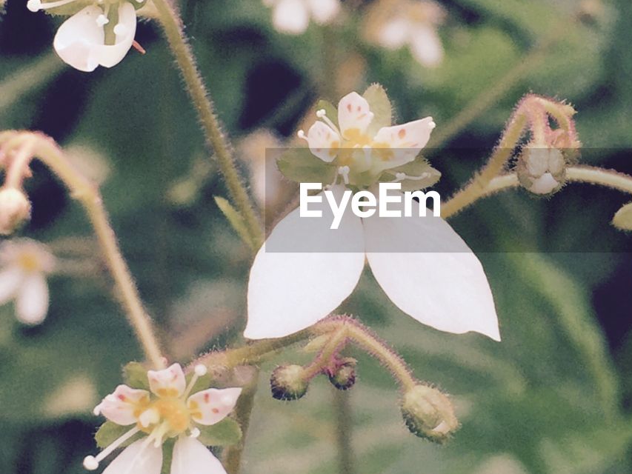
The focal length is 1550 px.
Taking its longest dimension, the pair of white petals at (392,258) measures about 2 centimeters.
